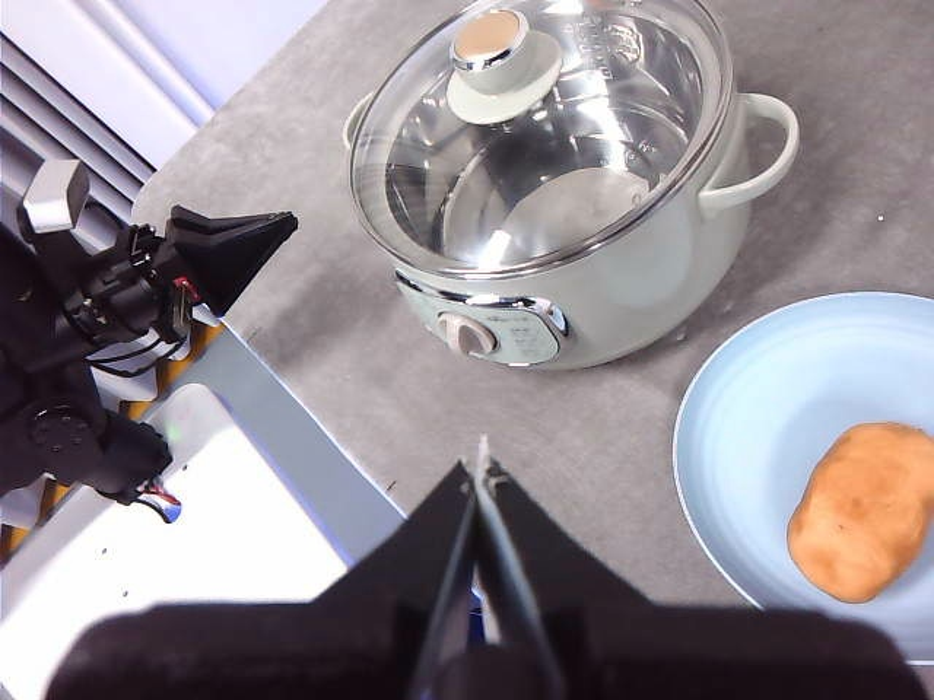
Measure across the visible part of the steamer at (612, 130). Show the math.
True span ≈ 24.2 cm
Edge pixels: (405, 298), (725, 39)
Apparent span = √((725 − 405)² + (298 − 39)²) = 412 px
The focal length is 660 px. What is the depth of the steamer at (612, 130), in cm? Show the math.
Distance = focal length × true span / apparent span = 660 × 24.2 / 412 = 38.8 cm
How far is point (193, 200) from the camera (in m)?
0.733
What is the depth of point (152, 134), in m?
1.354
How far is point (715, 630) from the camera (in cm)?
5.6
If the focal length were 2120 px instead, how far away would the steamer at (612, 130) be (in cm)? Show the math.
Distance = focal length × true span / apparent span = 2120 × 24.2 / 412 = 124.5 cm
